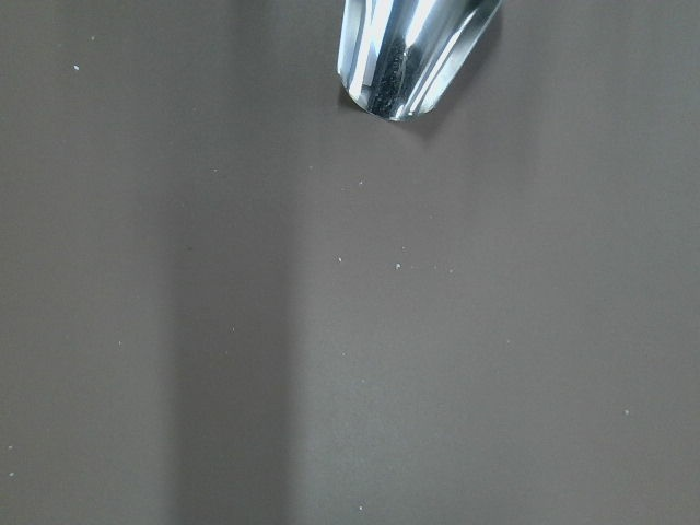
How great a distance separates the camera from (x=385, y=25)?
1.054 feet

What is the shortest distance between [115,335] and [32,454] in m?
0.11

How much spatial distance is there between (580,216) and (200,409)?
0.30 meters

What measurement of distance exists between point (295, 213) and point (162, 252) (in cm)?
10.0

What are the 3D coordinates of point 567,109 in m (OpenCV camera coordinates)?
(0.147, -0.103, 0.344)

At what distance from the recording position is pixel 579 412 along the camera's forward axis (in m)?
0.36

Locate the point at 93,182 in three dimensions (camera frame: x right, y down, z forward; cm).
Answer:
(-18.3, -5.6, 35.9)

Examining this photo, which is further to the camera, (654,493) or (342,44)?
(654,493)

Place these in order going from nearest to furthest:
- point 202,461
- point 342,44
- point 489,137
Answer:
point 342,44
point 489,137
point 202,461

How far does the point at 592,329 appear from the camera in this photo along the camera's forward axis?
356 millimetres

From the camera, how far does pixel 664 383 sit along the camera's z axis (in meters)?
0.36

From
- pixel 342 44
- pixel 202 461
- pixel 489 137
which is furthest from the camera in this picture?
pixel 202 461

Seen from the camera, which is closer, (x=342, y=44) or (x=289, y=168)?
(x=342, y=44)

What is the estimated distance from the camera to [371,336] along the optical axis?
362 millimetres

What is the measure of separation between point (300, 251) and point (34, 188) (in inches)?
7.70

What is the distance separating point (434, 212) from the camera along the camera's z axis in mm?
353

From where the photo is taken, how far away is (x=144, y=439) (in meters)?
0.37

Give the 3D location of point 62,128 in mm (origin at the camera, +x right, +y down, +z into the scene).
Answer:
(-204, -94, 357)

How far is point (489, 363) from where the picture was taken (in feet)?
1.18

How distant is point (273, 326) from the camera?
364mm

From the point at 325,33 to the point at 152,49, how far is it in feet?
0.40
